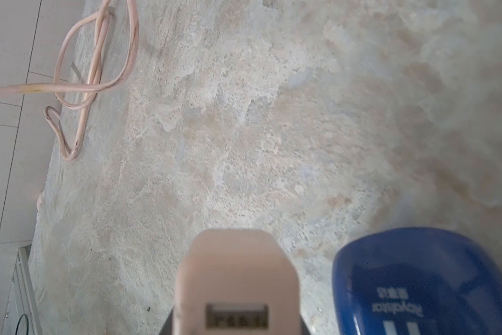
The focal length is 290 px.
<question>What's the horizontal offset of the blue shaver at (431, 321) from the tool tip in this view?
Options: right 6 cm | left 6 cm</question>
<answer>right 6 cm</answer>
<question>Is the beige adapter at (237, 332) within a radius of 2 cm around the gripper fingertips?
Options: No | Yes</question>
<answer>No</answer>
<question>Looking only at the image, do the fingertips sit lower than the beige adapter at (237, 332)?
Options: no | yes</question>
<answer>no</answer>
